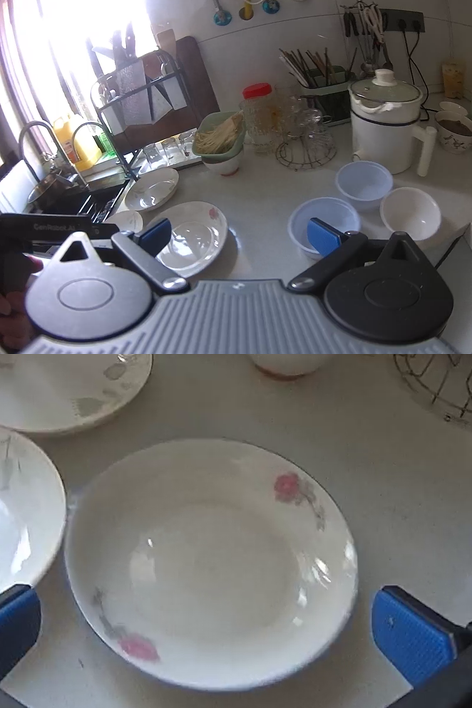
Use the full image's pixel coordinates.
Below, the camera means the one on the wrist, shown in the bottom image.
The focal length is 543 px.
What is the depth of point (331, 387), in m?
0.548
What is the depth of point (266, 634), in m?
0.359
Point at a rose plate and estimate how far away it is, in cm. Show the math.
Position in the image: (212, 562)
Endpoints: (66, 565), (358, 565)
Apparent size = 358 - 66 = 292 px
Real size ≈ 20.3 cm
Depth = focal length × real size / apparent size = 543 × 20.3 / 292 = 37.7 cm
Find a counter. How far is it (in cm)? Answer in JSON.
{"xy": [422, 476], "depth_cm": 48.1}
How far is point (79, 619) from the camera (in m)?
0.361
